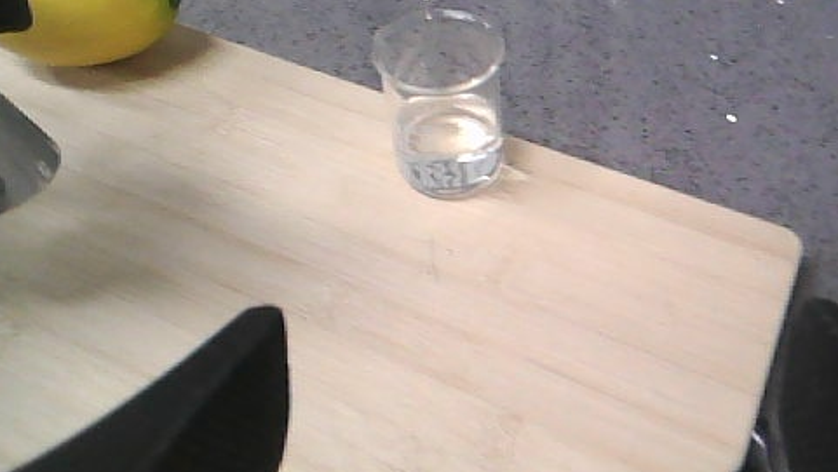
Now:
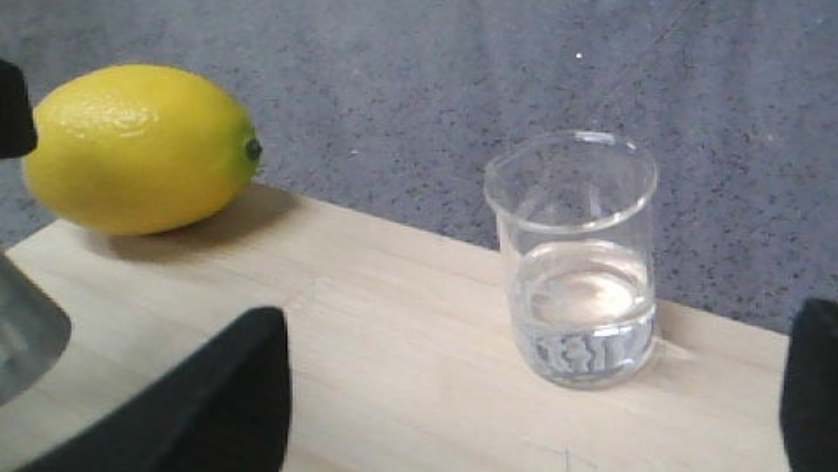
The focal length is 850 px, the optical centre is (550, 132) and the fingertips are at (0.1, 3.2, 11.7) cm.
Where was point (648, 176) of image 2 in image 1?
[498, 50]
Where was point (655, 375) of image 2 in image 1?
[499, 190]
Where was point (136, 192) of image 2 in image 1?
[74, 34]
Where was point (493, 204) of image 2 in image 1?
[378, 66]
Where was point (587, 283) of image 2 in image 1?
[451, 123]
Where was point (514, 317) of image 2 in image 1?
[396, 148]
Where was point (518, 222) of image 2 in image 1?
[397, 82]
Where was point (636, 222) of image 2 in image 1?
[488, 84]
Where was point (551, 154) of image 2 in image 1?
[424, 26]
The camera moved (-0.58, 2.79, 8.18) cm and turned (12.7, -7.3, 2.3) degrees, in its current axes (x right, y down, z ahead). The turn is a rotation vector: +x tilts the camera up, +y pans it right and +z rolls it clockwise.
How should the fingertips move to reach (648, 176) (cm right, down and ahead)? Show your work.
In image 1: (498, 50)
Lens distortion: small
Corrected for the turn = (498, 50) rotated by (-12.7, 7.3, -2.3) degrees = (607, 239)
Disparity in y = 239 − 176 = 63 px
Pixels from centre = 239 − 132 = 107 px
Depth = (focal length × move down − pixels from centre × move ahead) ÷ disparity = (850 × 2.79 − 107 × 8.18) ÷ 63 = (2371.5 − 875.26) ÷ 63 = 1496.24 ÷ 63 = 23.7 cm
Right of the camera = (x − centre x) × depth ÷ focal length = (648 − 550) × 23.7 ÷ 850 = 2.7 cm
Down from the camera = (y − centre y) × depth ÷ focal length = (176 − 132) × 23.7 ÷ 850 = 1.2 cm
From the fingertips = (right, down, depth) − fingertips = (2.7, 1.2, 23.7) − (0.1, 3.2, 11.7) = (2.6, -2.0, 12.0) cm
Between the fingers? no
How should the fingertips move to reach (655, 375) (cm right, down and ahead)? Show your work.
In image 1: (499, 190)
Lens distortion: small
Corrected for the turn = (499, 190) rotated by (-12.7, 7.3, -2.3) degrees = (614, 386)
Disparity in x = 614 − 655 = -41 px
Pixels from centre = 614 − 550 = 64 px
Depth = (focal length × move right − pixels from centre × move ahead) ÷ disparity = (850 × (-0.58) − 64 × 8.18) ÷ (-41) = (-493 − 523.52) ÷ (-41) = -1016.52 ÷ (-41) = 24.8 cm
Right of the camera = (x − centre x) × depth ÷ focal length = (655 − 550) × 24.8 ÷ 850 = 3.1 cm
Down from the camera = (y − centre y) × depth ÷ focal length = (375 − 132) × 24.8 ÷ 850 = 7.1 cm
From the fingertips = (right, down, depth) − fingertips = (3.1, 7.1, 24.8) − (0.1, 3.2, 11.7) = (3.0, 3.9, 13.1) cm
Between the fingers? no
